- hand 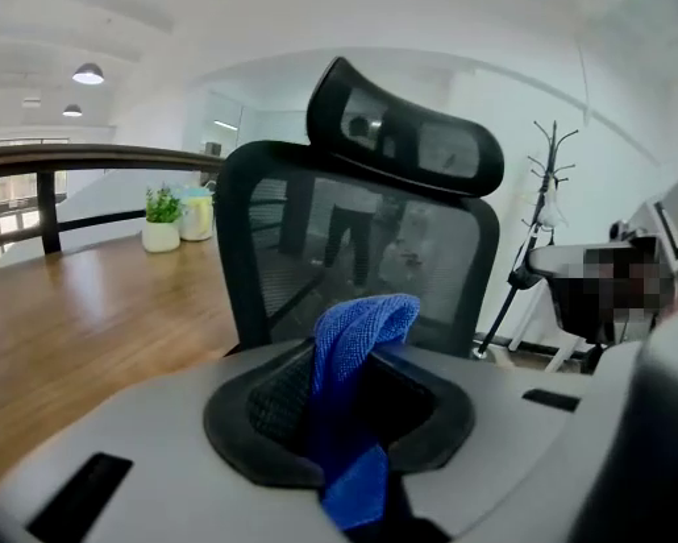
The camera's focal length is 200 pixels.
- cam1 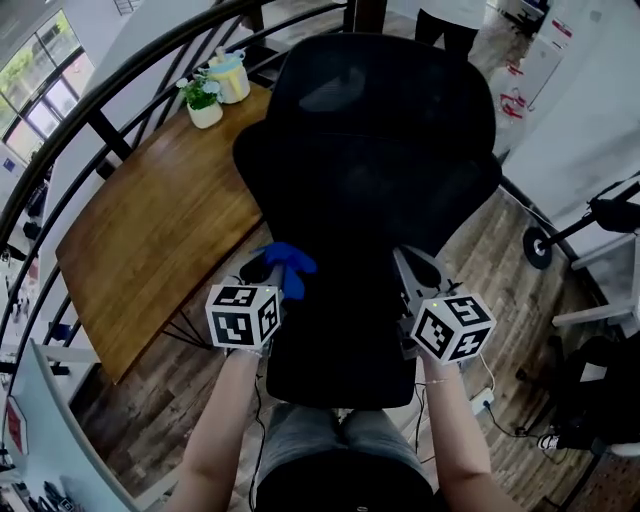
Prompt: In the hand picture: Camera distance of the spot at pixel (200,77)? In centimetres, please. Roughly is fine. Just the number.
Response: 147

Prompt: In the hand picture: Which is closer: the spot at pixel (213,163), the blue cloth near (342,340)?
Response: blue cloth near (342,340)

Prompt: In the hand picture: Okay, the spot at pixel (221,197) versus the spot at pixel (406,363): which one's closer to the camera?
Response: spot at pixel (406,363)

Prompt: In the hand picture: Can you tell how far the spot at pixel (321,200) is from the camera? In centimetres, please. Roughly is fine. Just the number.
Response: 23

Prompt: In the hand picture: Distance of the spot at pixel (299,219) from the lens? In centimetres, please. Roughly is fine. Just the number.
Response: 23

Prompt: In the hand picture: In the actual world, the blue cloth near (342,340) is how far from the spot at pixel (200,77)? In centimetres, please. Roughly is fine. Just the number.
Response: 332

